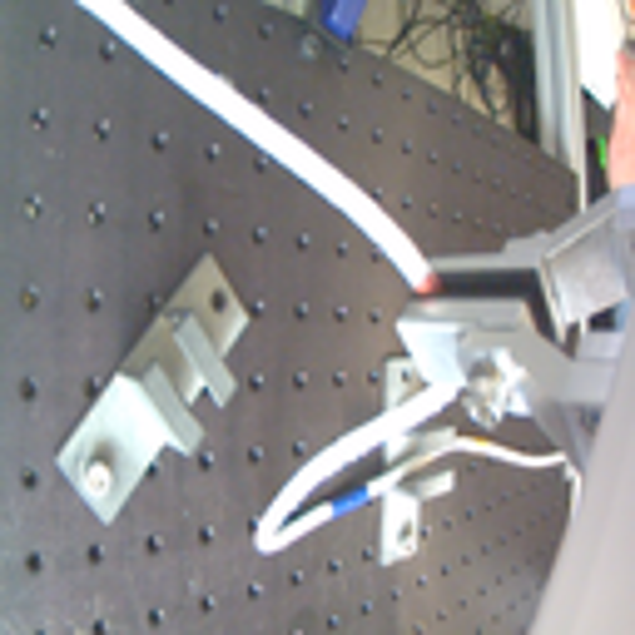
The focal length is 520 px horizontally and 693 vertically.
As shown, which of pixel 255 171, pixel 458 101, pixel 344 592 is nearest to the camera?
pixel 255 171

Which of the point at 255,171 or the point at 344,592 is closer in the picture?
the point at 255,171

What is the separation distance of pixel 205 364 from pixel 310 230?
0.09 metres

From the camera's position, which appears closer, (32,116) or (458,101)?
(32,116)

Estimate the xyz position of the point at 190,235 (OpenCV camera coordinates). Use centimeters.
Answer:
(-5.1, -2.5, 21.2)

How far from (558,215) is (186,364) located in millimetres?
362

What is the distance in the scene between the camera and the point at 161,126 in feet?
0.66

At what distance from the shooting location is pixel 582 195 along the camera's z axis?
47.5cm

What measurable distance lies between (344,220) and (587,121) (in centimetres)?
43.2

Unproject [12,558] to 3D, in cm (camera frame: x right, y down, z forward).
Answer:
(-11.0, 6.7, 16.3)

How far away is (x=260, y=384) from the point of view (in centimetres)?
23.5

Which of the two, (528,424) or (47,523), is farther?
(528,424)

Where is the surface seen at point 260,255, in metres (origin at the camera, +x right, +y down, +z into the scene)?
(-0.024, -0.021, 0.234)

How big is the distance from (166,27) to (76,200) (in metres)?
0.07

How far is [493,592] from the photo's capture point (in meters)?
0.36

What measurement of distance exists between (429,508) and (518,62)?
195.0 centimetres

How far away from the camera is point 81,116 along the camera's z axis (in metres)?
0.18

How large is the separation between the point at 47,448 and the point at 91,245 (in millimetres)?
60

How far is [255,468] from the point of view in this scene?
231 mm

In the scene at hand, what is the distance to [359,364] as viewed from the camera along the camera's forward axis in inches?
10.74

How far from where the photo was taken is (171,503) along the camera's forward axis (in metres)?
0.20

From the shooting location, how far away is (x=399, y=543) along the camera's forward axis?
291 millimetres

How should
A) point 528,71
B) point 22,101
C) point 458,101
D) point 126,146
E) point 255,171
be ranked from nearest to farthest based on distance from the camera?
point 22,101, point 126,146, point 255,171, point 458,101, point 528,71
